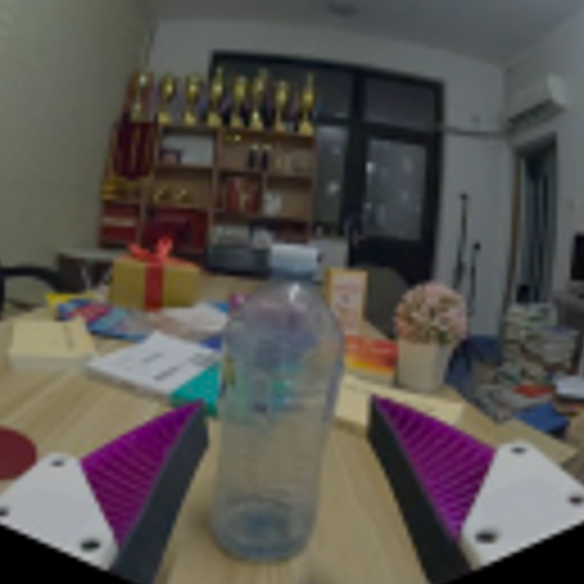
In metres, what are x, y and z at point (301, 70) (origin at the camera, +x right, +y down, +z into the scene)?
(0.088, -2.122, 3.383)

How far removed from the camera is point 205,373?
544 millimetres

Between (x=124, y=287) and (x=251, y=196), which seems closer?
(x=124, y=287)

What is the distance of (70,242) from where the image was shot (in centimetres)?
275.8

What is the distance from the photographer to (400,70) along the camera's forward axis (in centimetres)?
342.6

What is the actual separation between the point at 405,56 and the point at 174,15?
239.5cm

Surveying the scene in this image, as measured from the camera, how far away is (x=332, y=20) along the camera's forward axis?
3119 mm

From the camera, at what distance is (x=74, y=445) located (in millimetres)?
323

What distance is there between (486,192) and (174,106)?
3.222 metres

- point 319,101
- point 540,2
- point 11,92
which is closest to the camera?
point 11,92

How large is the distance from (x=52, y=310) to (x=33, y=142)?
188.2 centimetres

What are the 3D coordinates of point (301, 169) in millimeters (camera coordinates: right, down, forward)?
(79, -1061, 3336)

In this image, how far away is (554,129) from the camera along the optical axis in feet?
8.862

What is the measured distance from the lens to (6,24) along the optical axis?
1268 millimetres

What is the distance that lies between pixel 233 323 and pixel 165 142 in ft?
11.369

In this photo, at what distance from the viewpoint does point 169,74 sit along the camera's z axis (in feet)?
10.052

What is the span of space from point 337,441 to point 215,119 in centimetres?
324.6

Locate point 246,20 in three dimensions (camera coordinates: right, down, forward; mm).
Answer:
(-454, -2652, 3210)

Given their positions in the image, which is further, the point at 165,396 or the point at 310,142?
the point at 310,142

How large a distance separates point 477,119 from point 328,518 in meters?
4.285

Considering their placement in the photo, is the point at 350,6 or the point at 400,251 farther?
the point at 400,251

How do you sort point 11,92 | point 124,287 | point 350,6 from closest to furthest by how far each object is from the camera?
point 124,287 < point 11,92 < point 350,6

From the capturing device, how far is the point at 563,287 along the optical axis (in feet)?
8.770
